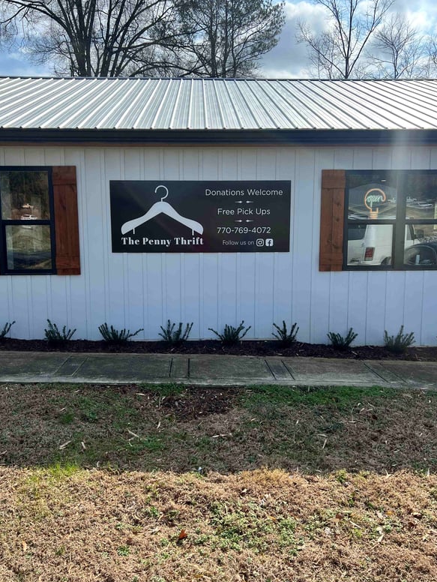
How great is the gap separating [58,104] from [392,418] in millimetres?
6201

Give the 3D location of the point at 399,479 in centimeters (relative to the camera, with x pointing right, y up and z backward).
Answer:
(124, -129, -317)

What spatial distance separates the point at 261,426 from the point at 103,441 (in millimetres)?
1284

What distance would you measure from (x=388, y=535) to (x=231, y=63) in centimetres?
2345

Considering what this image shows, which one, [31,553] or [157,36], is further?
[157,36]

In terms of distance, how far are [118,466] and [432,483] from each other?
7.06ft

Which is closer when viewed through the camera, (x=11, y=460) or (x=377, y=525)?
(x=377, y=525)

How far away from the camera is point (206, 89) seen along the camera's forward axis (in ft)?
28.6

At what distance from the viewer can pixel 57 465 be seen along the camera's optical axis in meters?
3.24

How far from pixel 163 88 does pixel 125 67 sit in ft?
52.9

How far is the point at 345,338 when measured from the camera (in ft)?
20.5

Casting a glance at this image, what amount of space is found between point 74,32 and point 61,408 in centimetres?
2388

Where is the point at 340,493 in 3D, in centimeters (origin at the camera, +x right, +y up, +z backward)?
(79, -131, -302)

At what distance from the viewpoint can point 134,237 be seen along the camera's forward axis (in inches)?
236

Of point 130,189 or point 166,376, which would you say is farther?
point 130,189

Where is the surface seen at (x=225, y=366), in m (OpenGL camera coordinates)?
(0.08, -0.87, -5.30)

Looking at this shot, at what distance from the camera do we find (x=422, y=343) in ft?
20.9

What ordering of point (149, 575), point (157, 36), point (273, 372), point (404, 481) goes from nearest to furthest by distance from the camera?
point (149, 575)
point (404, 481)
point (273, 372)
point (157, 36)

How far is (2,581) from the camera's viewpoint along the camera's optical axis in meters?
2.27

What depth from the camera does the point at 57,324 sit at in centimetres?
612

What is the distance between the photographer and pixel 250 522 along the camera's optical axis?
272 cm

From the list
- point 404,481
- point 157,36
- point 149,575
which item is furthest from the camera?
point 157,36

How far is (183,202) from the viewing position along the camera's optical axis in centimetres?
595
